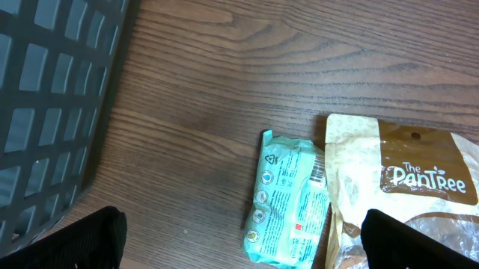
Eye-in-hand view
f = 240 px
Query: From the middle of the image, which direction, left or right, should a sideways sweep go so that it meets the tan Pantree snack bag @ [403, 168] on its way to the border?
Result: Right.
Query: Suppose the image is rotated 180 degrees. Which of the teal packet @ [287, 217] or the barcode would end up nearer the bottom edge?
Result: The barcode.
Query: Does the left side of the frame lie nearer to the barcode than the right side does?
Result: No.
